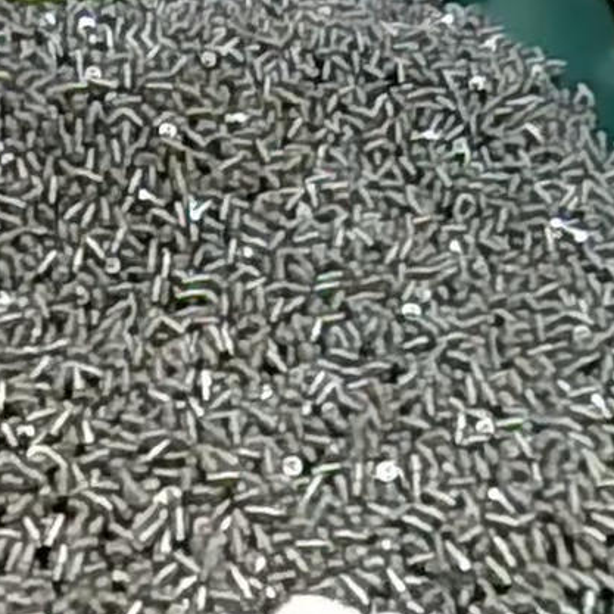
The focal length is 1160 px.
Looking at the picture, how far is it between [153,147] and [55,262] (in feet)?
0.191

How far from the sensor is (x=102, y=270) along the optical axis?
1.307 feet

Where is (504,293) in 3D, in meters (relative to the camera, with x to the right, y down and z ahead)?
(0.072, -0.005, 0.433)

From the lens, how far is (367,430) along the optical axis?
1.239 ft

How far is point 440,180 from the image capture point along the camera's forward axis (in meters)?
0.473

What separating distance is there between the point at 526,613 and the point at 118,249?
17.7 cm

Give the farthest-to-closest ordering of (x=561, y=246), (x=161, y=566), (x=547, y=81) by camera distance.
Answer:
(x=547, y=81), (x=561, y=246), (x=161, y=566)

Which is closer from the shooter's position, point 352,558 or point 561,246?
point 352,558

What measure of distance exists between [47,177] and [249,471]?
0.130 metres

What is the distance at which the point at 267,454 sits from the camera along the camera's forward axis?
0.362 m

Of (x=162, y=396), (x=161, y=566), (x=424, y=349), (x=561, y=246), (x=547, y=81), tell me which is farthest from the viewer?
(x=547, y=81)

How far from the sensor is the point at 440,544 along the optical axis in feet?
1.153

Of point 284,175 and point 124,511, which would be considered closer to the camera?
point 124,511

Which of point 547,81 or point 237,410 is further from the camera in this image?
point 547,81

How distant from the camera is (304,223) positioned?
42.7 centimetres

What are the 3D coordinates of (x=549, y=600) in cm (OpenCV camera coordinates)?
(6.9, 8.4, 35.0)

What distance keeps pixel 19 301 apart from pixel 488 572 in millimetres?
170

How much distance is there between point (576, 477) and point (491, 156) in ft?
0.504

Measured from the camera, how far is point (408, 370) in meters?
0.398

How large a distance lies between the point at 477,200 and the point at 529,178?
0.024 metres

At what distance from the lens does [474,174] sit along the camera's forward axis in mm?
476

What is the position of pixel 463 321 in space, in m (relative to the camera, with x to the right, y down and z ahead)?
(0.055, 0.005, 0.419)

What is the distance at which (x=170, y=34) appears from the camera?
0.447 meters
